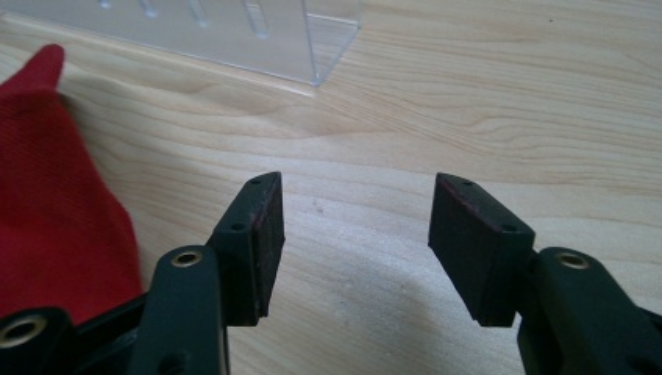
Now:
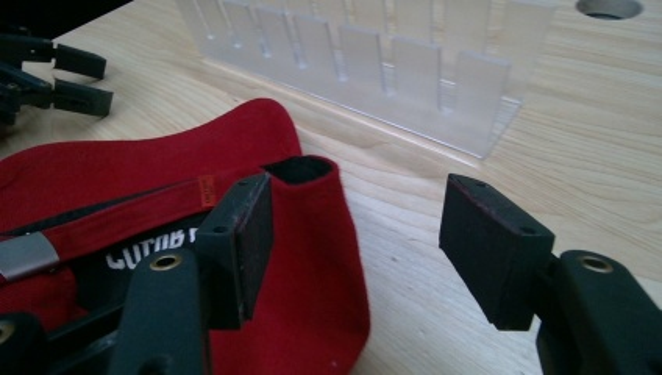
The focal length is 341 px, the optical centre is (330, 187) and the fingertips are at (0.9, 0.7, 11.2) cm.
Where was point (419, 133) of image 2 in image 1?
[247, 67]
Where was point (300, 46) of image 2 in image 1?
out of view
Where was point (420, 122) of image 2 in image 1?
[243, 54]
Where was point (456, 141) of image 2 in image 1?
[284, 69]
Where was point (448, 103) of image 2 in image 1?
[262, 29]
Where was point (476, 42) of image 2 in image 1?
out of view
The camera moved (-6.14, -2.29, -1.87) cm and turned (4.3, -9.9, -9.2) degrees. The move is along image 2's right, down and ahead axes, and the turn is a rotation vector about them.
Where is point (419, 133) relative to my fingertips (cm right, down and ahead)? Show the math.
In image 1: (247, 67)
Lens distortion: small
Without the rotation = (247, 67) rotated by (-4.3, 9.9, 9.2) degrees = (326, 91)
Parallax in x = 326 − 419 = -93 px
Pixels from centre = 326 − 330 = -4 px
Depth = (focal length × move right − pixels from centre × move ahead) ÷ parallax = (341 × (-6.14) − (-4) × (-1.87)) ÷ (-93) = (-2093.74 − 7.48) ÷ (-93) = -2101.22 ÷ (-93) = 22.6 cm
Right of the camera = (x − centre x) × depth ÷ focal length = (419 − 330) × 22.6 ÷ 341 = 5.9 cm
Down from the camera = (y − centre y) × depth ÷ focal length = (133 − 187) × 22.6 ÷ 341 = -3.6 cm
Offset = (right, down, depth) − fingertips = (5.9, -3.6, 22.6) − (0.9, 0.7, 11.2) = (5.0, -4.3, 11.4) cm
Between the fingers? no
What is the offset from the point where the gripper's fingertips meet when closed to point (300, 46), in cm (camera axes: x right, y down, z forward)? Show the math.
In image 1: out of view, so can't triangulate
Depth by eye ≈ 24.5 cm
Right of the camera = (x − centre x) × depth ÷ focal length = (300 − 330) × 24.5 ÷ 341 = -2.2 cm
Down from the camera = (y − centre y) × depth ÷ focal length = (46 − 187) × 24.5 ÷ 341 = -10.1 cm
Offset = (right, down, depth) − fingertips = (-2.2, -10.1, 24.5) − (0.9, 0.7, 11.2) = (-3.1, -10.8, 13.3) cm
Between the fingers? no
